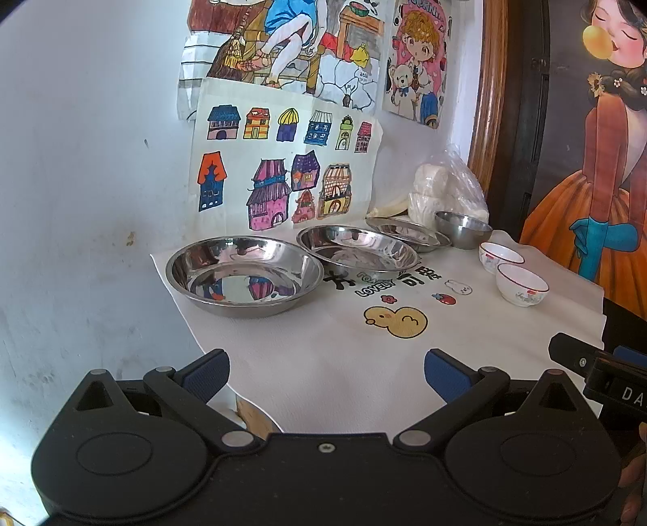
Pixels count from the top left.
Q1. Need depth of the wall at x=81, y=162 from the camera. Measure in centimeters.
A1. 24.1 cm or so.

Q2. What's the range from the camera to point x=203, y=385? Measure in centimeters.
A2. Its depth is about 10.5 cm.

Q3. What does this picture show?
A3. A black two-fingered gripper faces a white-covered table holding shiny metal dishes and two small patterned white bowls.

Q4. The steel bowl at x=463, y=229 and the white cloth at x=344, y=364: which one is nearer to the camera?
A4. The white cloth is in front.

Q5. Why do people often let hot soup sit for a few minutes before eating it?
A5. It lets the soup cool so it doesn't burn their mouth.

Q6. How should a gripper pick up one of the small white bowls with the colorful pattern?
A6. Grip it gently by the rim and keep it level, since it may be breakable.

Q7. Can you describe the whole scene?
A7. Several shiny metal dishes and two small white bowls with a colorful pattern sit on a table with a white cover that has a yellow duck printed on it. Behind them are drawings of colorful houses and other cartoon-style pictures, along with a clear plastic bag holding something white. A picture of a woman in an orange dress is on the right, and a black gripper reaches in from the bottom.

